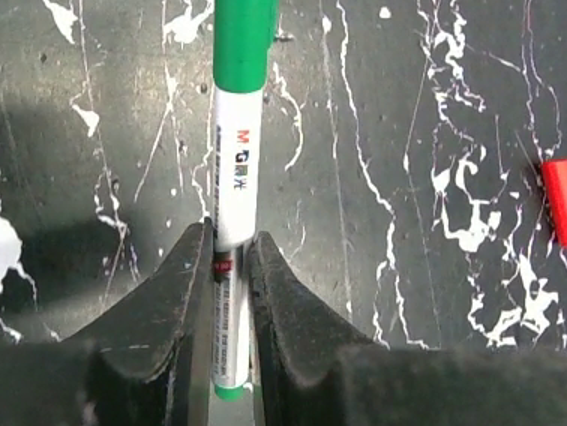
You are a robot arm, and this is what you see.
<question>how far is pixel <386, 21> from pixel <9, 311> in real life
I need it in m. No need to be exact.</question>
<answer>My estimate is 0.18 m.</answer>
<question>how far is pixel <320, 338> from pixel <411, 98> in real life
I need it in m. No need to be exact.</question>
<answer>My estimate is 0.18 m.</answer>
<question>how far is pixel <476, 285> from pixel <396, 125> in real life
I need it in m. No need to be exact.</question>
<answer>My estimate is 0.08 m.</answer>
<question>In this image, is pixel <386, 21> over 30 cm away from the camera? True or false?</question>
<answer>False</answer>
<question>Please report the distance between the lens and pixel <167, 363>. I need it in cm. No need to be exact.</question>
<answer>Maybe 7 cm.</answer>
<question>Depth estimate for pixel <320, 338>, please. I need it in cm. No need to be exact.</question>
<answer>Around 8 cm.</answer>
